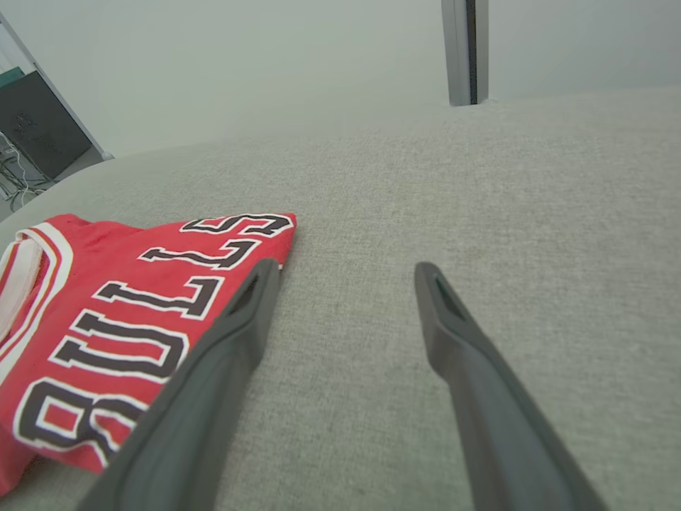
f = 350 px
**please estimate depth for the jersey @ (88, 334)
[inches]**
The depth is 6.1 in.

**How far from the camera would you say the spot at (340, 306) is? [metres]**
The spot at (340, 306) sits about 0.177 m away.

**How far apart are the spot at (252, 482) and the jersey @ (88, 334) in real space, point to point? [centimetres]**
Just about 9.7 cm.

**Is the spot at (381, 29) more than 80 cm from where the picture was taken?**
no

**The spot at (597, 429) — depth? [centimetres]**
11.1 cm.

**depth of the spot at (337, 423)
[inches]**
I'd say 5.4 in.

